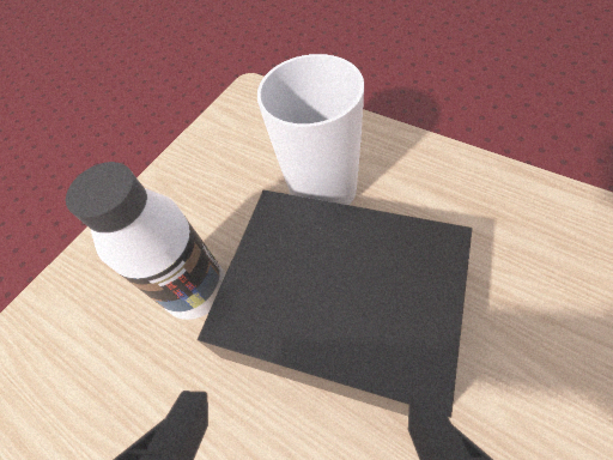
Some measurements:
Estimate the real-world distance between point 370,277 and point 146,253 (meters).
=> 0.113
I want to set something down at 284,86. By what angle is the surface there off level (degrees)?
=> 88
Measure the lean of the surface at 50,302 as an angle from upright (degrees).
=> 90
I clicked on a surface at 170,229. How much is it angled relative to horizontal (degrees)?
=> 67
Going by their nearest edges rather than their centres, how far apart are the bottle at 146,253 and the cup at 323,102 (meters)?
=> 0.066
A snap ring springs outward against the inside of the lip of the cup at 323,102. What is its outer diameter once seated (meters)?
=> 0.056
